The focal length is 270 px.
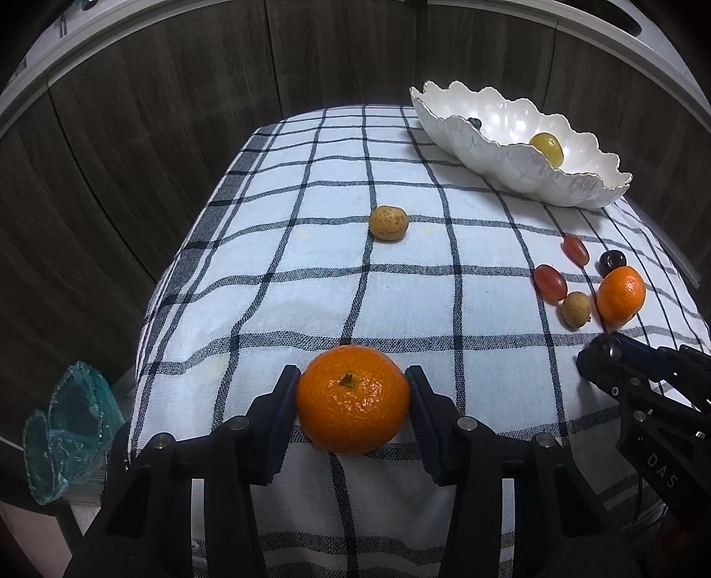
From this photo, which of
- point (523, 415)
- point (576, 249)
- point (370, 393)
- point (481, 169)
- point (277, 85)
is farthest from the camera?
point (277, 85)

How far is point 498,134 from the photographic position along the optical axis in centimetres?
30.8

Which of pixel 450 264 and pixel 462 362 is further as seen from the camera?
pixel 450 264

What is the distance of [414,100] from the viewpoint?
21.2 centimetres

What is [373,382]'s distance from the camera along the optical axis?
0.095 metres

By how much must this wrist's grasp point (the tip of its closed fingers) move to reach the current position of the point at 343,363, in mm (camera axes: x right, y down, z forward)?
(-3, -12, -30)

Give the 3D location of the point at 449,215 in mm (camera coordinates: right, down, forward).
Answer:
(79, -70, 204)

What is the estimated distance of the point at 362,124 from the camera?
32.5 cm

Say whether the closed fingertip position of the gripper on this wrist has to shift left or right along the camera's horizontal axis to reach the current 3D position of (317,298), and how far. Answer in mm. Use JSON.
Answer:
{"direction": "left", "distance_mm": 20}

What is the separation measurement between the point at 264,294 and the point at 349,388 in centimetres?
9.3

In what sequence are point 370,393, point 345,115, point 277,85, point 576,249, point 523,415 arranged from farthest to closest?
point 277,85 → point 345,115 → point 576,249 → point 523,415 → point 370,393

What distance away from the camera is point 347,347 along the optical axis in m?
0.111

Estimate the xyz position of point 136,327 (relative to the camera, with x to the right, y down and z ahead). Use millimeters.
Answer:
(-509, 57, 498)

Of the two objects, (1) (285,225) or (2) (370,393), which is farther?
(1) (285,225)

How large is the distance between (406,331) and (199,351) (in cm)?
11.7

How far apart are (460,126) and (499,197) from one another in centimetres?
8.2

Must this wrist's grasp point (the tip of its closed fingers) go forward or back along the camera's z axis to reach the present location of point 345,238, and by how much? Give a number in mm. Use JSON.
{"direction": "forward", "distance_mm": 58}

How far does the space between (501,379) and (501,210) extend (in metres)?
0.160

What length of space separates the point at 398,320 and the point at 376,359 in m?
0.050

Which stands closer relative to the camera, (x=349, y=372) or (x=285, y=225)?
(x=349, y=372)

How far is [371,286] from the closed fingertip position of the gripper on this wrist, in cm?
5.6

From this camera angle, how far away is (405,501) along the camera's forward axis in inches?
3.74

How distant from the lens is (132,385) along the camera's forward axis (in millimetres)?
567

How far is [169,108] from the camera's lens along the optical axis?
0.956 feet

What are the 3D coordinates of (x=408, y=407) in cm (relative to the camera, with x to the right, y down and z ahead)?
(2.2, 4.1, 9.9)

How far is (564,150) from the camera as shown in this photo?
26.4 centimetres

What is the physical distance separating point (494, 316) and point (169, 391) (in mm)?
194
